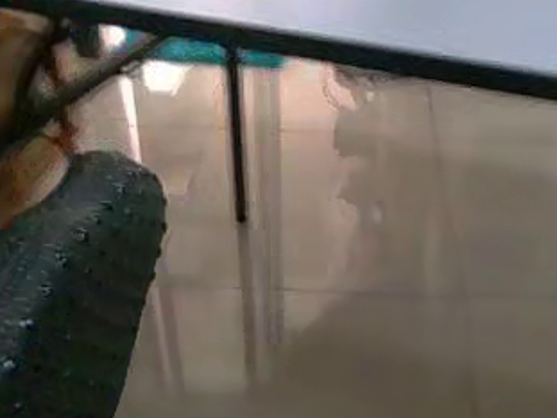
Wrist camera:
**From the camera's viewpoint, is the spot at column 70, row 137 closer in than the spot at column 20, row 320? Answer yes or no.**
No

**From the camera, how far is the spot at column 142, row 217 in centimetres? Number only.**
9.2

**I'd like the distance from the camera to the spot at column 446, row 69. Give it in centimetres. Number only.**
38.6

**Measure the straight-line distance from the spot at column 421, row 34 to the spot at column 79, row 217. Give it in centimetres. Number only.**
35.8

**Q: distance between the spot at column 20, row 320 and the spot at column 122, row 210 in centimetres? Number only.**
2.3

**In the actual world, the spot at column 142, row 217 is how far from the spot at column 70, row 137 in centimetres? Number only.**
113.3

